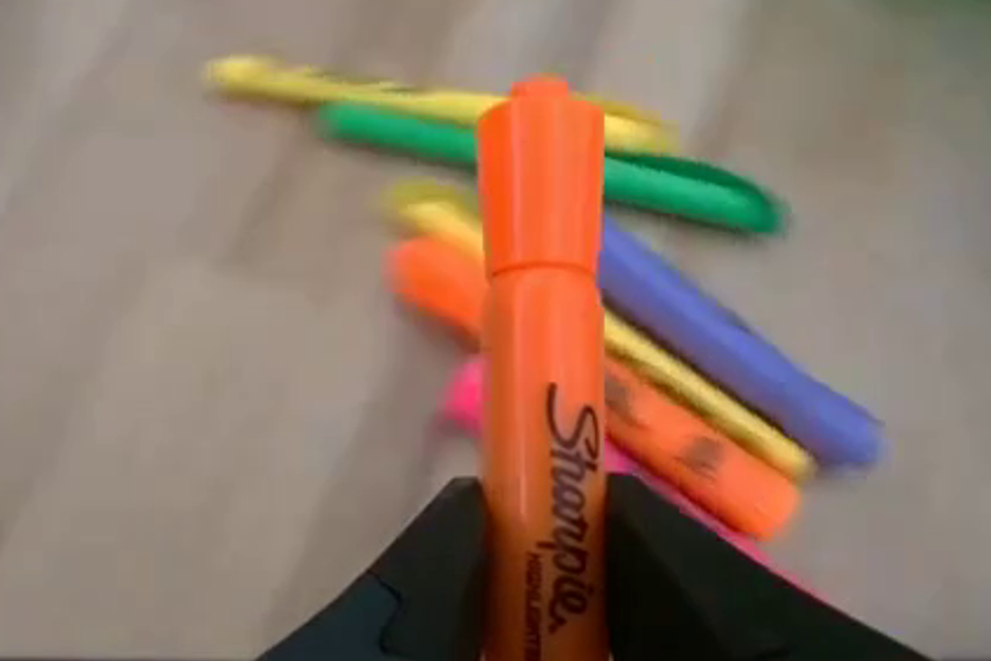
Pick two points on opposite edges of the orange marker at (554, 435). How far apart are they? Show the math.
Real span ~ 1.4 cm
Edge pixels: (486, 436), (604, 435)
Span in pixels = sqrt((604 - 486)**2 + (436 - 435)**2) = 118 px
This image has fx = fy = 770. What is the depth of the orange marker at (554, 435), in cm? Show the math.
Distance from the camera = focal length * real span / span in pixels = 770 * 1.4 / 118 = 9.1 cm
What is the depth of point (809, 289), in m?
0.225
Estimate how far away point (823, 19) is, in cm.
25.4
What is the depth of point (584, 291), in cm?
9.5
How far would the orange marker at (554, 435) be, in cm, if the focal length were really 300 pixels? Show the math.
Distance from the camera = focal length * real span / span in pixels = 300 * 1.4 / 118 = 3.6 cm
